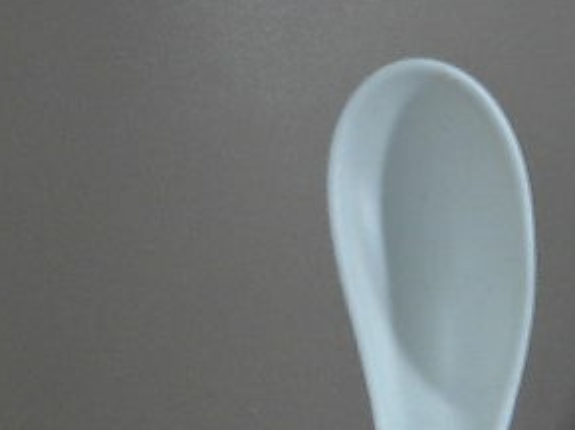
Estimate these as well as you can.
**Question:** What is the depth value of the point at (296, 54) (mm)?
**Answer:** ~333 mm.

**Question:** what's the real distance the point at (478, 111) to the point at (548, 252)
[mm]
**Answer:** ~67 mm.

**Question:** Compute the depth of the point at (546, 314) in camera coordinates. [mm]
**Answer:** ~337 mm.

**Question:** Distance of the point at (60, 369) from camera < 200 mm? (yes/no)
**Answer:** No.

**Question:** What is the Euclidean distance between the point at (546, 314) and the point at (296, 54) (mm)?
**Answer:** ~133 mm.

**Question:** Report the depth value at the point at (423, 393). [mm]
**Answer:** ~166 mm.

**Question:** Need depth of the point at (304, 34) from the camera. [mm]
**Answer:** ~336 mm.

